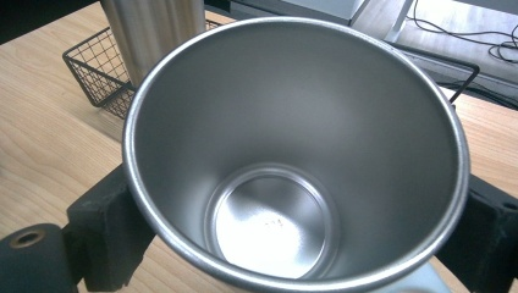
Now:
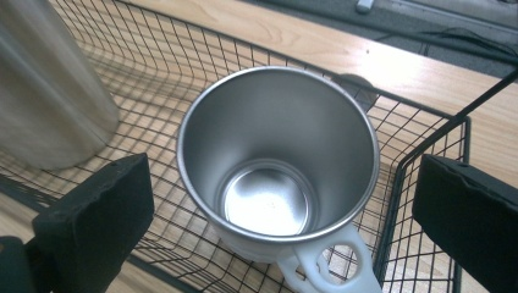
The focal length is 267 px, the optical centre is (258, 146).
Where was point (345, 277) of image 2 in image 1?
hidden
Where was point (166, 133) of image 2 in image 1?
hidden
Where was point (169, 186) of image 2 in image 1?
hidden
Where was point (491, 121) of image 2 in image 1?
[480, 127]
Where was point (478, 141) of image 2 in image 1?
[469, 138]
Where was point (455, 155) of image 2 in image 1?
hidden
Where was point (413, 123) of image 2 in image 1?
hidden
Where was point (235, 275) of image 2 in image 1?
hidden
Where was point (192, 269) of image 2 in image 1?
hidden
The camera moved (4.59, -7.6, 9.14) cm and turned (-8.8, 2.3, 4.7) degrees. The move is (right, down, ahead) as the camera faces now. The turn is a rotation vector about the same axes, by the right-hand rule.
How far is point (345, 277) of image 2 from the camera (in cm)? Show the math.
Match in image 1: hidden, so can't triangulate
Depth ≈ 18.0 cm
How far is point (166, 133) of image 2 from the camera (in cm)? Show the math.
Match in image 1: hidden, so can't triangulate
Depth ≈ 23.4 cm
